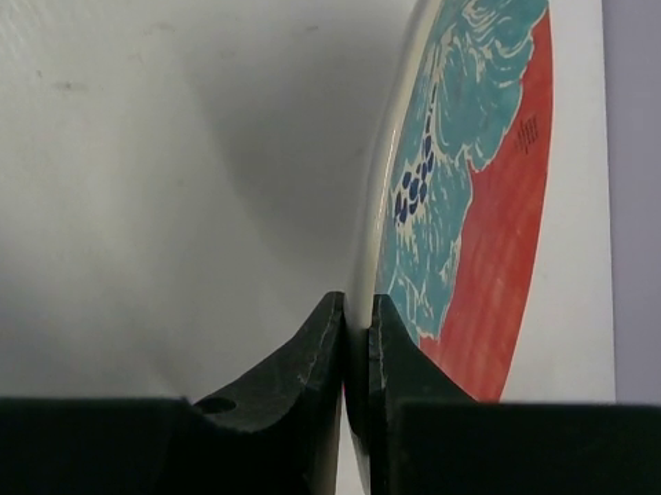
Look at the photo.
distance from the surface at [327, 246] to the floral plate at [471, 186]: 0.084 m
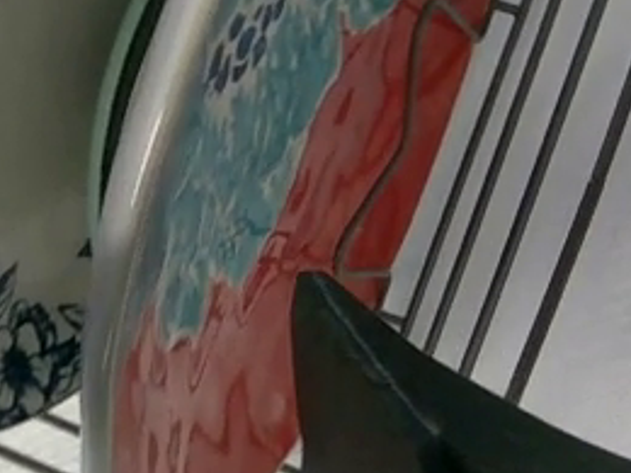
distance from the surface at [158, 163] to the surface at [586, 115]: 0.221 m
